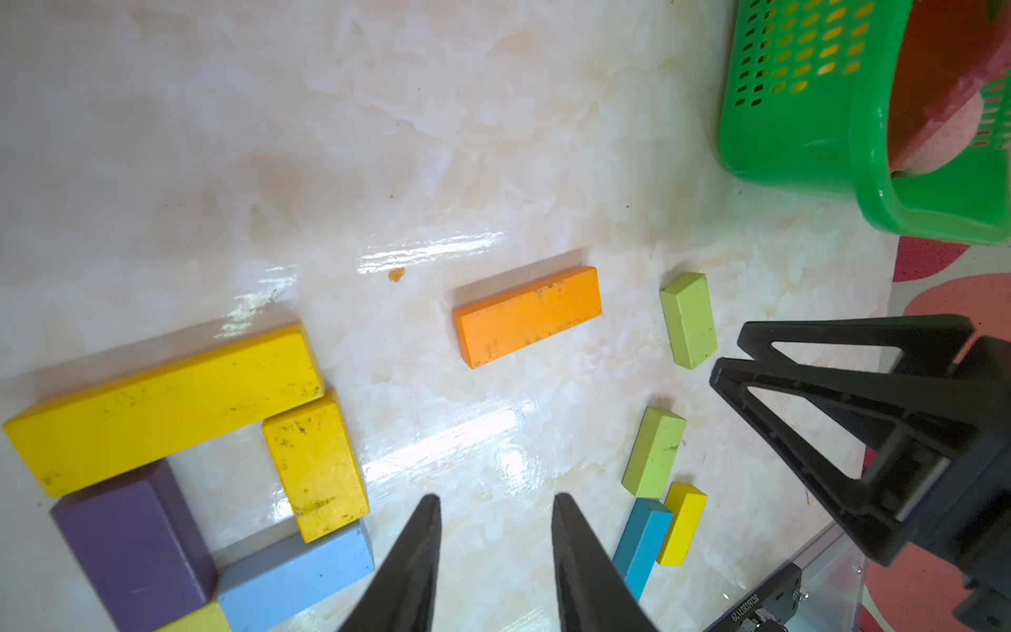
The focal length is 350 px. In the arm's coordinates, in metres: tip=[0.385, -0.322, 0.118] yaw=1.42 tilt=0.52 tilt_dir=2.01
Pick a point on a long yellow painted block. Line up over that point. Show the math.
Long yellow painted block: at (82, 437)
Spot straight below the gripper: (417, 379)
Gap right in the picture ≈ -0.119 m
Gap up in the picture ≈ 0.004 m
Picture right, in the arm's axes = (cos(yaw), sin(yaw)) = (cos(1.42), sin(1.42)) = (0.150, 0.989)
Picture up, in the arm's axes = (-sin(yaw), cos(yaw)) = (-0.989, 0.150)
Move = gap right × picture right + gap up × picture up = -0.119 × (0.150, 0.989) + 0.004 × (-0.989, 0.150) = (-0.022, -0.117) m
New position = tip + move = (0.385, -0.322) + (-0.022, -0.117) = (0.363, -0.439) m
Distance to move = √((-0.022)² + (-0.117)²) = 0.119 m
Lined up to begin with (within 0.02 m)? 0.119 ≥ 0.02, so no
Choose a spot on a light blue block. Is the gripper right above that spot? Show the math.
Light blue block: at (282, 580)
Spot straight below the gripper: (417, 379)
Gap right in the picture ≈ -0.068 m
Gap up in the picture ≈ -0.075 m
Picture right, in the arm's axes = (cos(yaw), sin(yaw)) = (cos(1.42), sin(1.42)) = (0.150, 0.989)
Picture up, in the arm's axes = (-sin(yaw), cos(yaw)) = (-0.989, 0.150)
Move = gap right × picture right + gap up × picture up = -0.068 × (0.150, 0.989) + (-0.075) × (-0.989, 0.150) = (0.064, -0.079) m
New position = tip + move = (0.385, -0.322) + (0.064, -0.079) = (0.449, -0.401) m
Distance to move = √(0.064² + (-0.079)²) = 0.102 m
Lined up (within 0.02 m)? 0.102 ≥ 0.02, so no
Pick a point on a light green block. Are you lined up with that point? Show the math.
Light green block: at (686, 295)
Spot straight below the gripper: (417, 379)
Gap right in the picture ≈ 0.178 m
Gap up in the picture ≈ 0.031 m
Picture right, in the arm's axes = (cos(yaw), sin(yaw)) = (cos(1.42), sin(1.42)) = (0.150, 0.989)
Picture up, in the arm's axes = (-sin(yaw), cos(yaw)) = (-0.989, 0.150)
Move = gap right × picture right + gap up × picture up = 0.178 × (0.150, 0.989) + 0.031 × (-0.989, 0.150) = (-0.004, 0.181) m
New position = tip + move = (0.385, -0.322) + (-0.004, 0.181) = (0.381, -0.141) m
Distance to move = √((-0.004)² + 0.181²) = 0.181 m
Lined up (within 0.02 m)? 0.181 ≥ 0.02, so no
